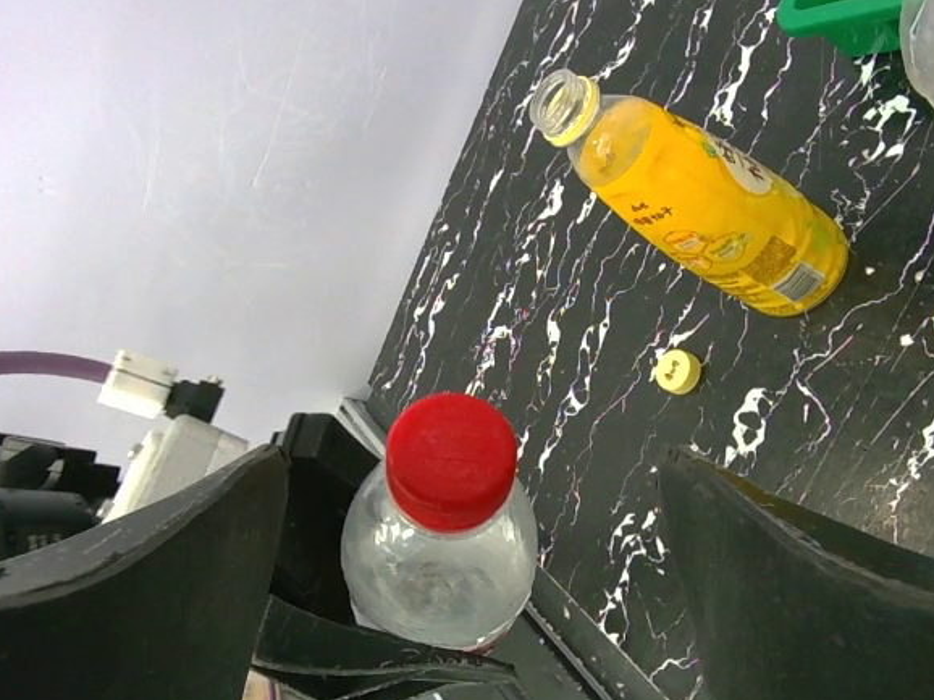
**Suppose something hits the red cap at pixel (450,445) on the side next to the yellow cap at pixel (679,369). Does the red cap at pixel (450,445) move left or right in the image?
A. left
B. right**
A

**To increase the gap between the red cap at pixel (450,445) and the orange juice bottle at pixel (697,196) by moving only the red cap at pixel (450,445), do I sweep it right or left in the image?
A. right
B. left**
B

**If an ultrasonic sensor beside the lens pinged both, which echo would return last: the orange juice bottle at pixel (697,196) or the red cap at pixel (450,445)?
A. the red cap
B. the orange juice bottle**
B

**If you crop this photo a little at a time from the bottom edge, which of the yellow cap at pixel (679,369) or the orange juice bottle at pixel (697,196) gets cut off first?
A. the yellow cap
B. the orange juice bottle**
A

**Would swinging the camera right bring the orange juice bottle at pixel (697,196) closer to the middle of the image?
A. no
B. yes**
B

**For the yellow cap at pixel (679,369) to stay on its side of the gripper but get farther away, must it move left or right in the camera's view?
A. left
B. right**
B

